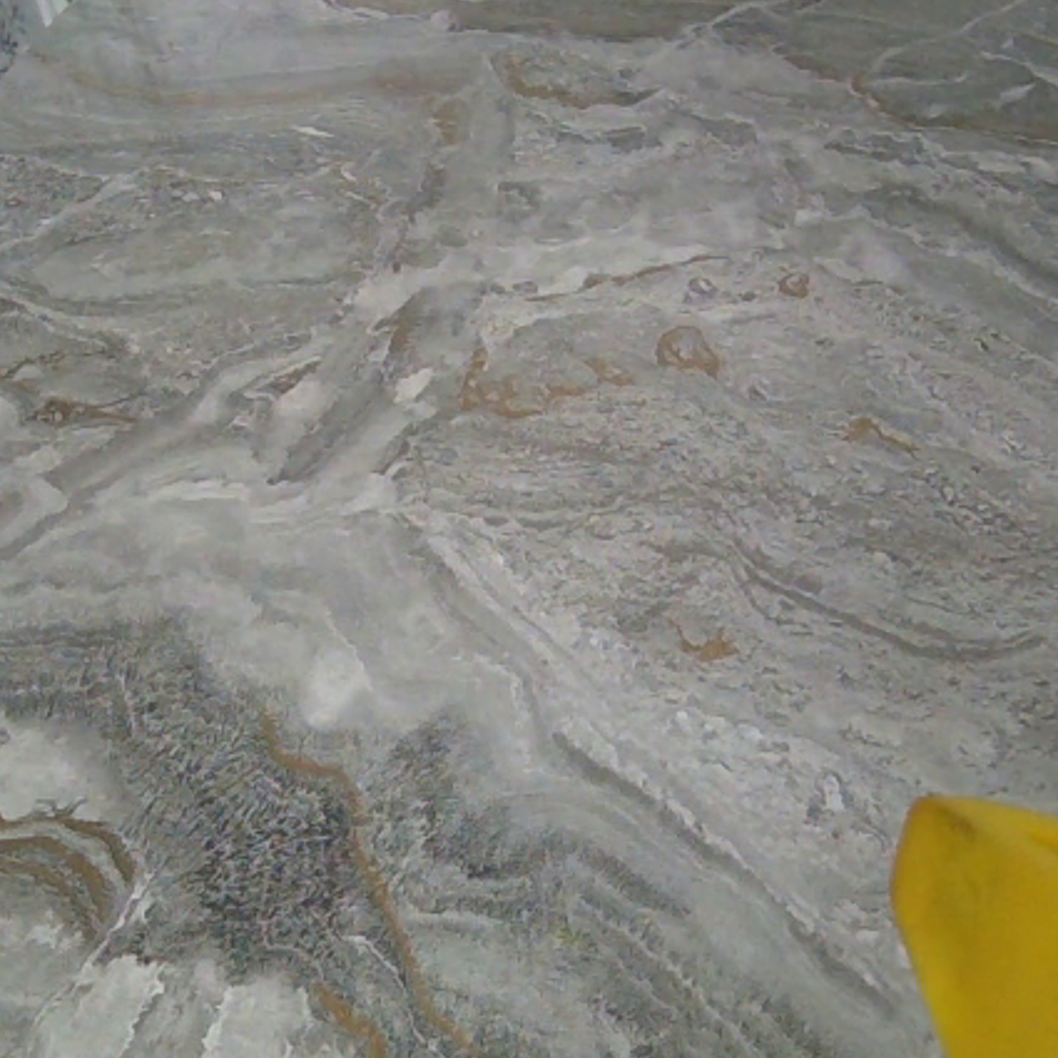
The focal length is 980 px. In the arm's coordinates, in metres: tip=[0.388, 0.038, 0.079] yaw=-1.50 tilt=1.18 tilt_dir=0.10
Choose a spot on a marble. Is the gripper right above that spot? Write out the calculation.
Marble: pixel (469, 439)
Going straight down, the gripper lands at: (435, 1021)
Error right in the picture ~ 0.010 m
Error up in the picture ~ 0.111 m
Picture right, in the arm's axes = (cos(yaw), sin(yaw)) = (cos(-1.50), sin(-1.50)) = (0.071, -0.997)
Picture up, in the arm's axes = (-sin(yaw), cos(yaw)) = (0.997, 0.071)
Move = error right * picture right + error up * picture up = 0.010 * (0.071, -0.997) + 0.111 * (0.997, 0.071) = (0.111, -0.002) m
Target = tip + move = (0.388, 0.038) + (0.111, -0.002) = (0.499, 0.036) m
Length of the move = sqrt(0.111**2 + (-0.002)**2) = 0.111 m
Lined up (within 0.02 m)? 0.111 >= 0.02, so no
